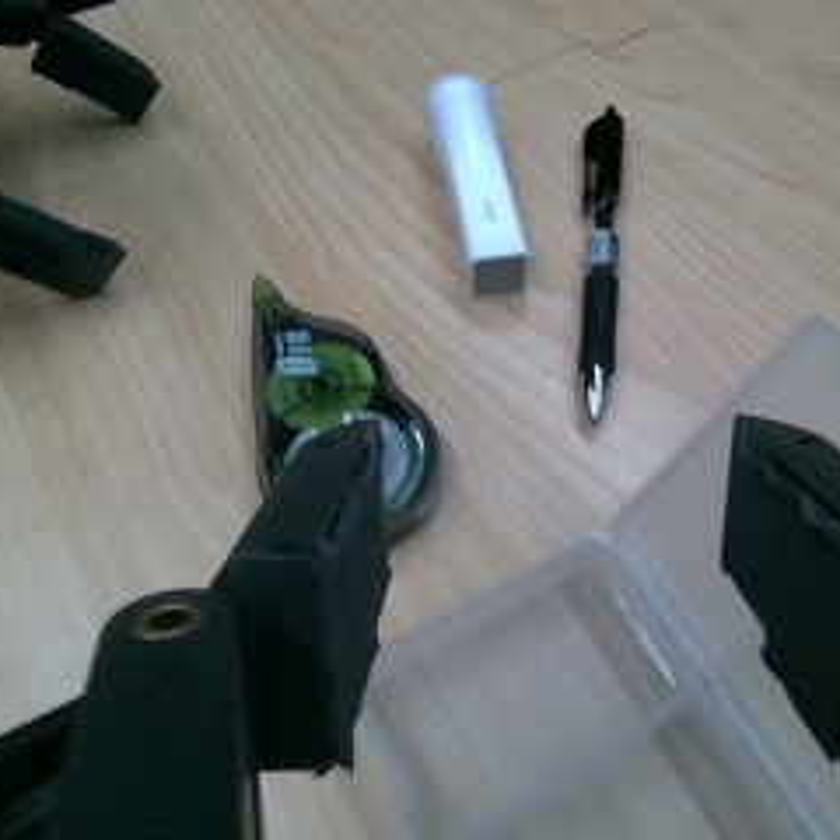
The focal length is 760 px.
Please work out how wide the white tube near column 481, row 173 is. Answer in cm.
~2.0 cm
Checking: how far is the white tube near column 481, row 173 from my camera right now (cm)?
~25.6 cm
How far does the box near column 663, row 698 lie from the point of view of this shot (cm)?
~18.5 cm
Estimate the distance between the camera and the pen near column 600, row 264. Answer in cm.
~24.9 cm
